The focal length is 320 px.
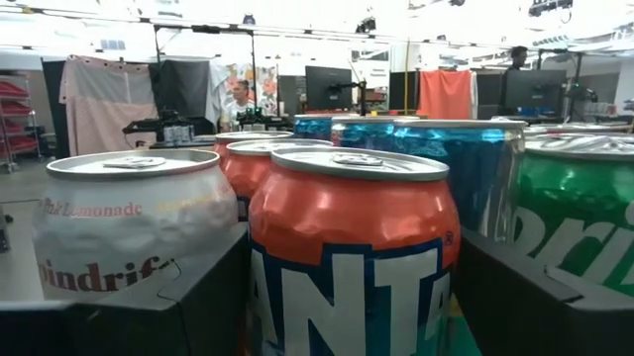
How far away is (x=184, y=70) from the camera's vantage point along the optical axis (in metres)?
3.617

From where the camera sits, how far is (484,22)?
4821 millimetres

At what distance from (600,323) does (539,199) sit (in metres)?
0.092

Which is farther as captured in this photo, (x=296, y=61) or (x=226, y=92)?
(x=296, y=61)

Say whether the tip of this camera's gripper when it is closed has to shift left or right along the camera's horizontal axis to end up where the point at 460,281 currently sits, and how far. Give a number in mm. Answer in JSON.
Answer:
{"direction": "right", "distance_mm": 31}

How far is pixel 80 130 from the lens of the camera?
3825 millimetres

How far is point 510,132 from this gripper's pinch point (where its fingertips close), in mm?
72

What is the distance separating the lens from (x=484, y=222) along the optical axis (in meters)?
0.121

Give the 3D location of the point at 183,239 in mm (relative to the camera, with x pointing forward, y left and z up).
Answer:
(95, 41, -18)

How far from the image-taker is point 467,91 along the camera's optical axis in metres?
5.130

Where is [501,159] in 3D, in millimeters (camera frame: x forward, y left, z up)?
(116, -66, 8)

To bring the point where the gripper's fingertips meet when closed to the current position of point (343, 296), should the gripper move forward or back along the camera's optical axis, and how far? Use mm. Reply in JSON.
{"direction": "back", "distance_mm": 35}

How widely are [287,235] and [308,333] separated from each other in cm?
2.5

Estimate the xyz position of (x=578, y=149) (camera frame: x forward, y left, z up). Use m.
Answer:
(0.127, -0.103, 0.012)

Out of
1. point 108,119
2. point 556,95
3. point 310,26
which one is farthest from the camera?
point 310,26

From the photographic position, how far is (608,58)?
4276 mm

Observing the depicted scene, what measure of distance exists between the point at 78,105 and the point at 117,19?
47.37 inches

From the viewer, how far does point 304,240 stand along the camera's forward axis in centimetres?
7.5

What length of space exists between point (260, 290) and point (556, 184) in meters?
0.122

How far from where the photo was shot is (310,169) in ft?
0.259

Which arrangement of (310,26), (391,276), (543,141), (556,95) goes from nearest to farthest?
(391,276), (543,141), (556,95), (310,26)

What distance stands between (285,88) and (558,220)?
14.240 feet

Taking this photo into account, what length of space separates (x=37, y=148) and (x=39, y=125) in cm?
40.8

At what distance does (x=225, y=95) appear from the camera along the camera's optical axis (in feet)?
12.195

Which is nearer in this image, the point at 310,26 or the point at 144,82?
the point at 144,82

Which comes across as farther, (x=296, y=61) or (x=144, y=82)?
(x=296, y=61)

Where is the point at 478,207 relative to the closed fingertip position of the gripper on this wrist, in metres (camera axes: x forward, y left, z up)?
(0.010, -0.049, 0.009)
